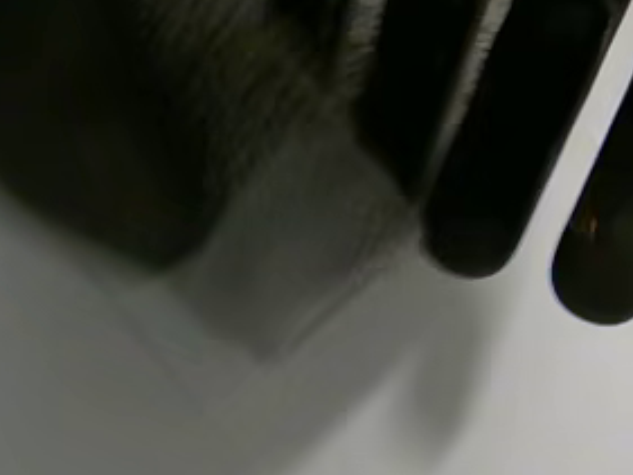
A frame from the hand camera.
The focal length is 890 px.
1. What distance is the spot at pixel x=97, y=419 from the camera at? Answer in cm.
around 10.9 cm
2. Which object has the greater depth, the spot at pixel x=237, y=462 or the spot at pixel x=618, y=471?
the spot at pixel x=618, y=471
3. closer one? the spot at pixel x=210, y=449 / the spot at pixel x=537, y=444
the spot at pixel x=210, y=449
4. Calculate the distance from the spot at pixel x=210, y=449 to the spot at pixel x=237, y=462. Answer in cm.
around 0.4 cm
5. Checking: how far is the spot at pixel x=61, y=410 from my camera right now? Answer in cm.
around 10.6 cm
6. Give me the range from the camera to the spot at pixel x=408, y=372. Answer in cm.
around 14.9 cm
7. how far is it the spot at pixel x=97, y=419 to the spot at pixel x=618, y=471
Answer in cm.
around 11.2 cm
